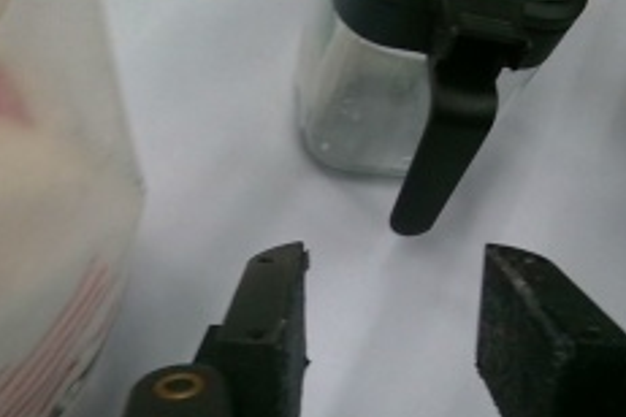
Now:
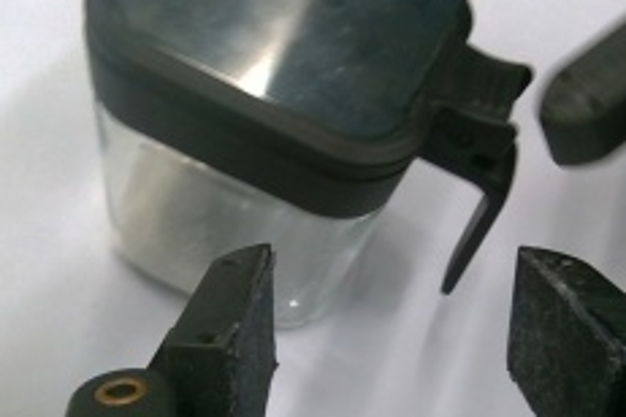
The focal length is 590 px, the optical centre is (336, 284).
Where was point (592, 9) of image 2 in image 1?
out of view
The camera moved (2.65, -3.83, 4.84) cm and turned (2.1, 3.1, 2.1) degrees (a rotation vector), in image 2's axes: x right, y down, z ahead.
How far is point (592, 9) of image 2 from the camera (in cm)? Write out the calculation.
Match in image 1: out of view, so can't triangulate
Estimated depth ≈ 30.9 cm
